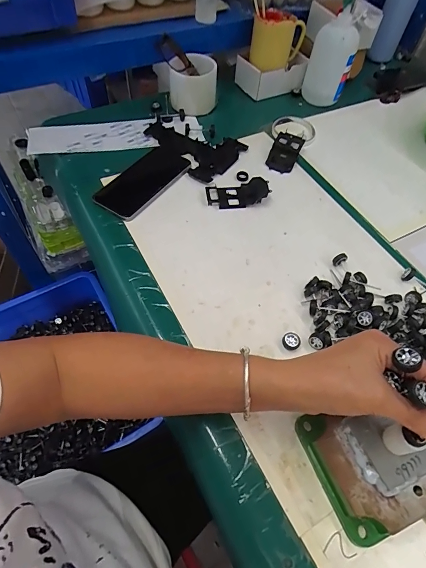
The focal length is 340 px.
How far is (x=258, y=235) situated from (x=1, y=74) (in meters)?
0.45

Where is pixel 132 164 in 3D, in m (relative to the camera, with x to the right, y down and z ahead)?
(-0.129, -0.191, 0.547)

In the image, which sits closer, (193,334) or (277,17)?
(193,334)

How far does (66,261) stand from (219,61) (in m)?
0.62

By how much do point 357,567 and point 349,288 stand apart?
0.935ft

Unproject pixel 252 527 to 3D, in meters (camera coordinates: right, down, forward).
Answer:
(0.036, 0.224, 0.314)

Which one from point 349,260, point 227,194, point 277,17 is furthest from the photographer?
point 277,17

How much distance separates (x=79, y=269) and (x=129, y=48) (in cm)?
60.9

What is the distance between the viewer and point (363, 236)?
0.51 metres

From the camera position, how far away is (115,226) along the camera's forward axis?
49.0 cm

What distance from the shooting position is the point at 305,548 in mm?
299

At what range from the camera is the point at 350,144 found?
62.6 cm

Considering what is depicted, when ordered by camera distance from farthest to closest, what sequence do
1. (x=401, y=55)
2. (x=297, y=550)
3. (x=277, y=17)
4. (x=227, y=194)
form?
(x=401, y=55), (x=277, y=17), (x=227, y=194), (x=297, y=550)

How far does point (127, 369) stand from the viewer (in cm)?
29.0

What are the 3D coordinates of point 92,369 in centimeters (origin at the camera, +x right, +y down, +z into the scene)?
(-10.2, 7.3, 29.1)

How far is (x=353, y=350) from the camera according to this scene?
0.28 m

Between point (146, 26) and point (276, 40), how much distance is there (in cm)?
24.0

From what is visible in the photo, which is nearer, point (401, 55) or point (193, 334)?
point (193, 334)

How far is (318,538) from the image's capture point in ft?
1.00

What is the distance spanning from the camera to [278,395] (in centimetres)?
27.4

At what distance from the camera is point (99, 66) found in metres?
0.62

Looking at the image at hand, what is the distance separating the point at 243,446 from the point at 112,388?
0.487ft

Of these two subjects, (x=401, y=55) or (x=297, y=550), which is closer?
(x=297, y=550)
